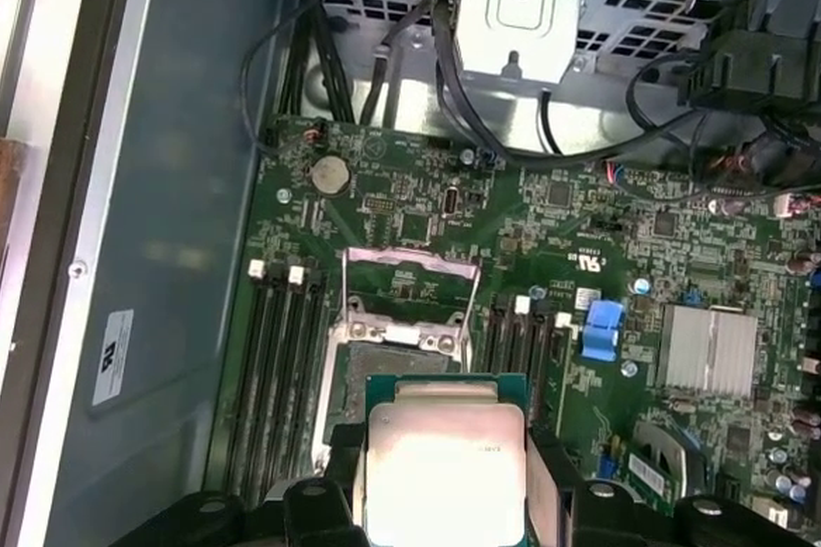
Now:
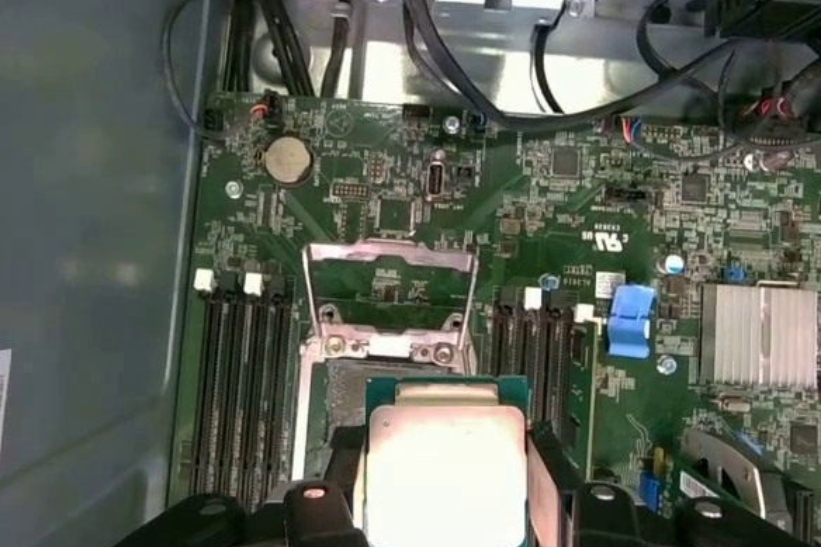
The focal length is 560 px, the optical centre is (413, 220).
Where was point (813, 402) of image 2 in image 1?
[748, 410]
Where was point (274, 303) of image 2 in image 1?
[312, 291]
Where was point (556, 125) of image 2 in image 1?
[553, 164]
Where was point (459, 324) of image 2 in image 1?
[460, 321]
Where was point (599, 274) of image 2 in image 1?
[579, 290]
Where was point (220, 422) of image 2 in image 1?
[258, 386]
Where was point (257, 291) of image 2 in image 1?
[299, 281]
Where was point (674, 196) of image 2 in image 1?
[647, 229]
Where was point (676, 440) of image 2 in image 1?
[631, 430]
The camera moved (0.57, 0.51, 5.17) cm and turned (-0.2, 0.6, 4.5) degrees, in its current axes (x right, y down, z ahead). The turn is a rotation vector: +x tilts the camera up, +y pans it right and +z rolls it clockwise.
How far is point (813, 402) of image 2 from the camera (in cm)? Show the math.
Match in image 1: (748, 410)
Lens distortion: small
With the camera's turn undone = (748, 410) rotated by (0.2, -0.6, -4.5) degrees = (753, 380)
Parallax in x = 753 - 813 = -60 px
Pixels from centre = 753 - 413 = 340 px
Depth = (focal length * move right - pixels from centre * move ahead) / parallax = (560 * 0.57 - 340 * 5.17) / (-60) = (319.2 - 1757.8) / (-60) = -1438.6 / (-60) = 24.0 cm
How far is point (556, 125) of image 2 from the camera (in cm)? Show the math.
Match in image 1: (553, 164)
Lens distortion: small
With the camera's turn undone = (553, 164) rotated by (0.2, -0.6, -4.5) degrees = (542, 152)
Parallax in y = 152 - 125 = 27 px
Pixels from centre = 152 - 220 = -68 px
Depth = (focal length * move down - pixels from centre * move ahead) / parallax = (560 * 0.51 - (-68) * 5.17) / 27 = (285.6 - (-351.56)) / 27 = 637.16 / 27 = 23.6 cm
